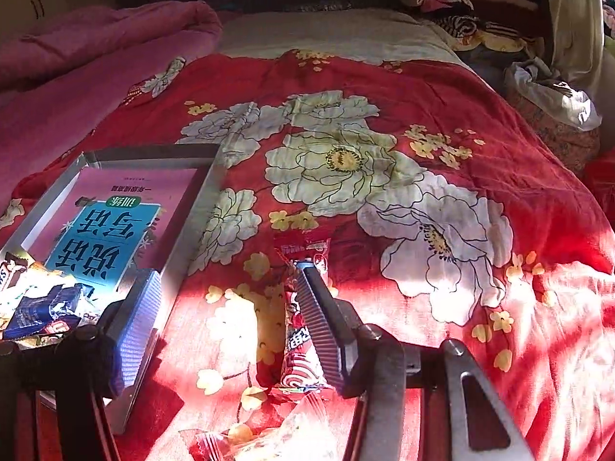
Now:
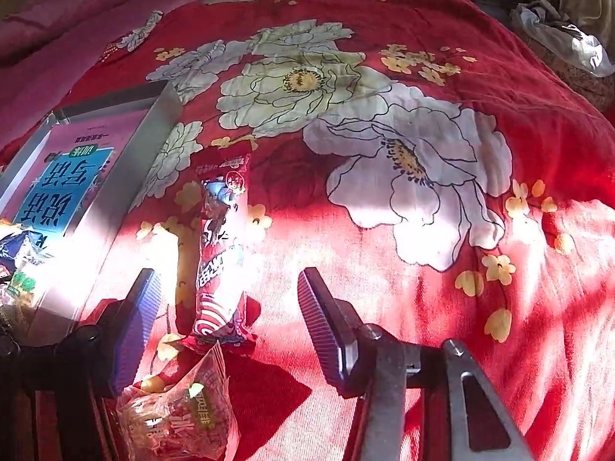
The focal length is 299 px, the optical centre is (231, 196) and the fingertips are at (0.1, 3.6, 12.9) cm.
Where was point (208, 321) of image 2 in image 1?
[298, 375]
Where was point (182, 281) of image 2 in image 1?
[262, 342]
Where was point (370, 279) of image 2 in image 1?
[412, 334]
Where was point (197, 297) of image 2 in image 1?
[286, 356]
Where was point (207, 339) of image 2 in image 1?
[294, 390]
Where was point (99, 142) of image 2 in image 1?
[142, 196]
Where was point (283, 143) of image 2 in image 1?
[341, 224]
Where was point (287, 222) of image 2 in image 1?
[350, 292]
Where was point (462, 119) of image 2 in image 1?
[478, 207]
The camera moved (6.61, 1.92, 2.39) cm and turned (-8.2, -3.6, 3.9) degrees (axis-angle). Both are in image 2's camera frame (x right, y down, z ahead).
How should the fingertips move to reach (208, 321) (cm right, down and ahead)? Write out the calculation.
Match in image 1: (298, 375)
Lens distortion: too large to triangulate
Depth by eye ≈ 13.5 cm
Right of the camera ≈ -1.1 cm
Down from the camera ≈ 6.0 cm
From the fingertips = (right, down, depth) - fingertips = (-1.1, 6.0, 13.5) - (0.1, 3.6, 12.9) = (-1.2, 2.4, 0.6) cm
Is that point where the fingertips would close? no
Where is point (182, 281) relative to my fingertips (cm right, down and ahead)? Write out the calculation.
Match in image 1: (262, 342)
Lens distortion: significant, but it mostly cancels in the depth
Corrected for the turn = (262, 342) rotated by (8.2, 3.6, -3.9) degrees = (287, 290)
Parallax in x = 287 - 182 = 105 px
Pixels from centre = 287 - 231 = 56 px
Depth = (focal length * move right - pixels from centre * move ahead) / parallax = (299 * 6.61 - 56 * 2.39) / 105 = (1976.39 - 133.84) / 105 = 1842.55 / 105 = 17.5 cm
Right of the camera ≈ -3.0 cm
Down from the camera ≈ 5.2 cm
From the fingertips = (right, down, depth) - fingertips = (-3.0, 5.2, 17.5) - (0.1, 3.6, 12.9) = (-3.1, 1.6, 4.6) cm
Is that point where the fingertips would close? no
